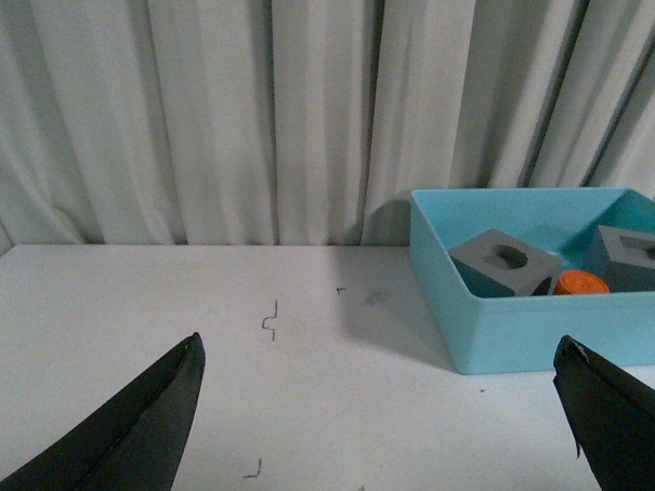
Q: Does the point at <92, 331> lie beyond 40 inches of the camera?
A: No.
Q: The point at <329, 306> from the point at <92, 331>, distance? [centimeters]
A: Roughly 27.0 centimeters.
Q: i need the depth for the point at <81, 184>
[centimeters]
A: Maybe 59.1 centimeters.
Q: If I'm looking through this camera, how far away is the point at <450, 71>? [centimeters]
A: Close to 49.7 centimeters.
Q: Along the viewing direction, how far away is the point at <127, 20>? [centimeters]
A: Approximately 47.8 centimeters.
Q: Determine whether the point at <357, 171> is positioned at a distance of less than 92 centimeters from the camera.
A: Yes.
